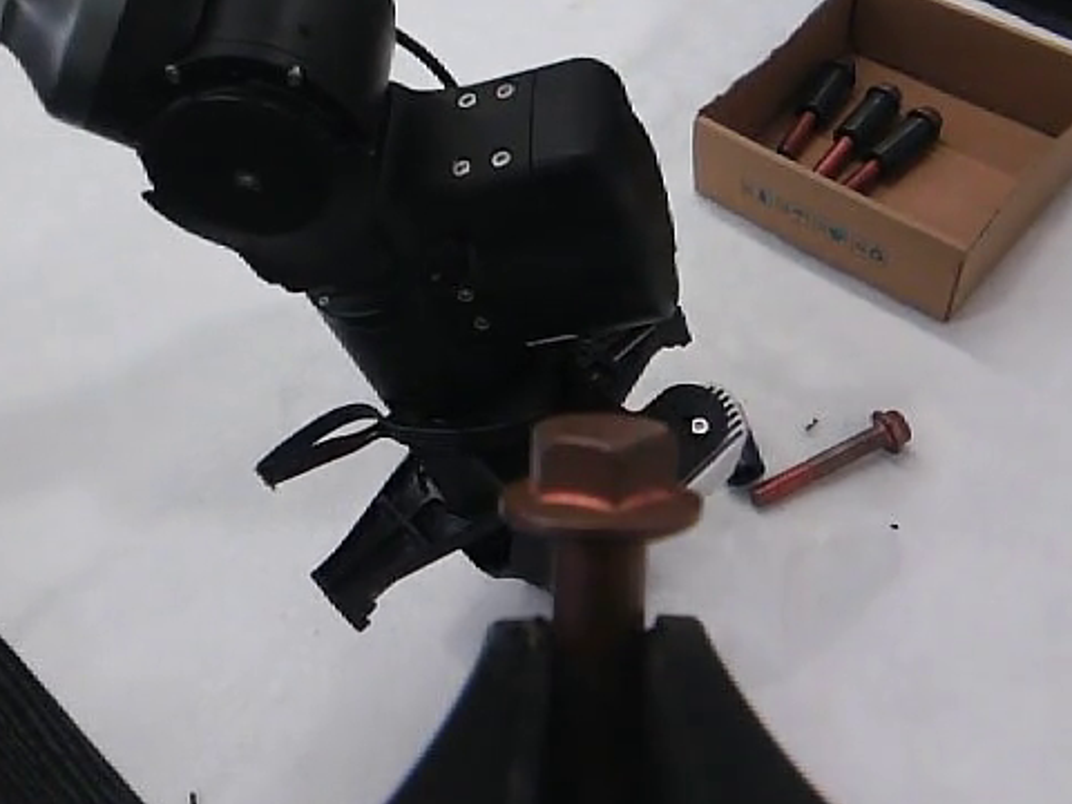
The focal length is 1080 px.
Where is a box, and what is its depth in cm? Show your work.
Position in the image: (849, 235)
Edges: (764, 58), (1048, 204)
Size in the image = √((1048 - 764)² + (204 - 58)²) = 319 px
True size ≈ 15.5 cm
Depth = focal length · true size / size in the image = 1080 · 15.5 / 319 = 52.5 cm
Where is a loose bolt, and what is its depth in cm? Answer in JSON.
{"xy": [831, 456], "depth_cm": 46.3}
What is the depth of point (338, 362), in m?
0.53
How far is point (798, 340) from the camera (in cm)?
50.8
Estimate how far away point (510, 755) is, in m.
0.08
